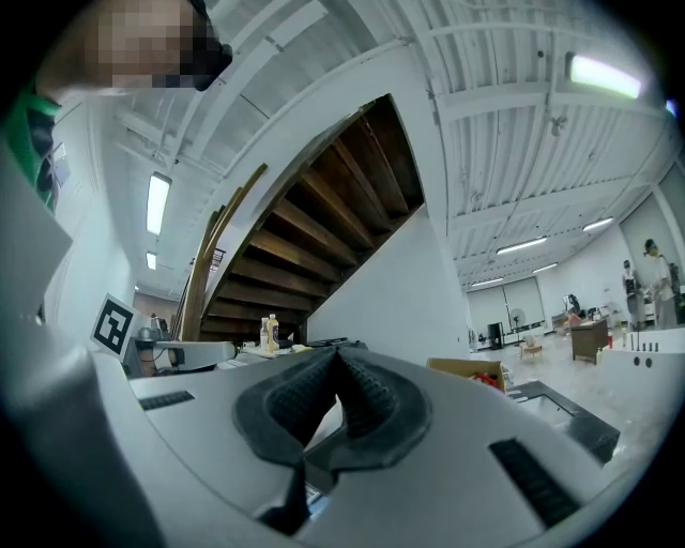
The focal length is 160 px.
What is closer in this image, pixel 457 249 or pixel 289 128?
pixel 289 128

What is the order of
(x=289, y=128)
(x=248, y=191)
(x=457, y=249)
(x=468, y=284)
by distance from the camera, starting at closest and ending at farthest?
(x=289, y=128), (x=248, y=191), (x=457, y=249), (x=468, y=284)

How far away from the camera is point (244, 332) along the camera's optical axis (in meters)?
1.659

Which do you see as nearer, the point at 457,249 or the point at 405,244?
the point at 405,244

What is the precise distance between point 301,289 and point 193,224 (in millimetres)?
1973

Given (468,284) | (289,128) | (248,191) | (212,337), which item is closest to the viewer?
(289,128)

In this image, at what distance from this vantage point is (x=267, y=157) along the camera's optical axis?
1015 mm

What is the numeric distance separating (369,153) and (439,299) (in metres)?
1.447

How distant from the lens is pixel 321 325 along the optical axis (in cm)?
199.7

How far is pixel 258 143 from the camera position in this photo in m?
0.894

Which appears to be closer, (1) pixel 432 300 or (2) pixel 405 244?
(1) pixel 432 300

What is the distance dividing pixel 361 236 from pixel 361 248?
292mm

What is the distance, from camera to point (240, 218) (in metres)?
1.677

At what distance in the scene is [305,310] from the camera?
2066 millimetres

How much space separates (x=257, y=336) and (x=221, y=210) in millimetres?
1546

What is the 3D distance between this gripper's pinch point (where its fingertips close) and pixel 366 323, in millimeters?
1726

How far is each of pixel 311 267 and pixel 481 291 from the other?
6.878 meters

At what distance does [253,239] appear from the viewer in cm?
105.7

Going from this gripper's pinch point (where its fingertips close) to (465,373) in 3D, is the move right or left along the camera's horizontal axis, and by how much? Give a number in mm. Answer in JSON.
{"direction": "right", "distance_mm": 885}

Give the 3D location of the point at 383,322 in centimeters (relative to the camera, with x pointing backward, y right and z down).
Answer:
(-164.4, 44.6, 54.5)

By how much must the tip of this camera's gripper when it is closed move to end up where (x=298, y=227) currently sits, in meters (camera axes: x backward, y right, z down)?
(-1.039, -0.313, -0.376)

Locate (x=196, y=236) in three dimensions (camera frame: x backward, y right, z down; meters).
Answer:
(-1.973, -2.233, -0.545)

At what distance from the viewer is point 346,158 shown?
38.99 inches

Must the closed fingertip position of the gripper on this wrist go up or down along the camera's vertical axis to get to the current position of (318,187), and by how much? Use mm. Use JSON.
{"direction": "up", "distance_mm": 632}

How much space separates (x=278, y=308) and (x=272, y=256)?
0.912m

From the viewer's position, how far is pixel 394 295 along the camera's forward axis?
167.0 cm

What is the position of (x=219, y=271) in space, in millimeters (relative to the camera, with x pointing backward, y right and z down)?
(-1113, -967, 0)
